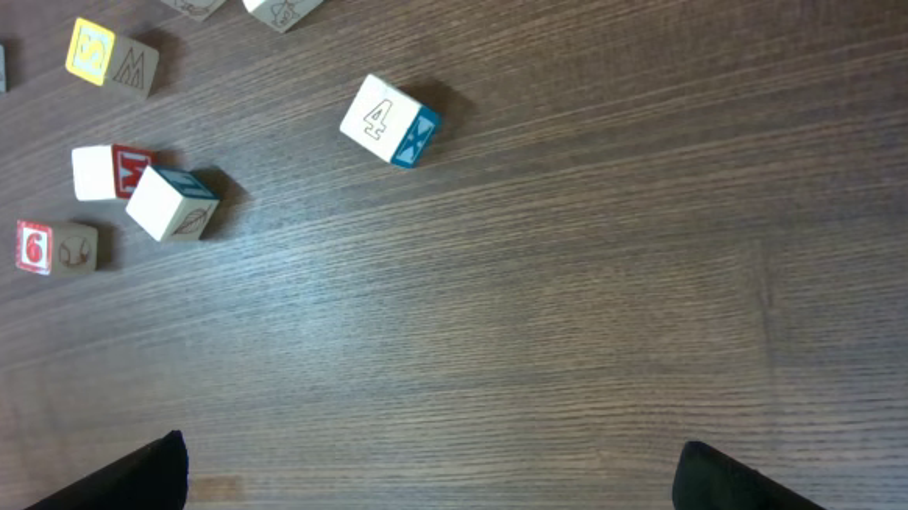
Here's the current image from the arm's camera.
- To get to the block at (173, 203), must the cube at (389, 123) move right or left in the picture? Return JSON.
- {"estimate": "left"}
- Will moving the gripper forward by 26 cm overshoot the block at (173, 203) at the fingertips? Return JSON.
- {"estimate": true}
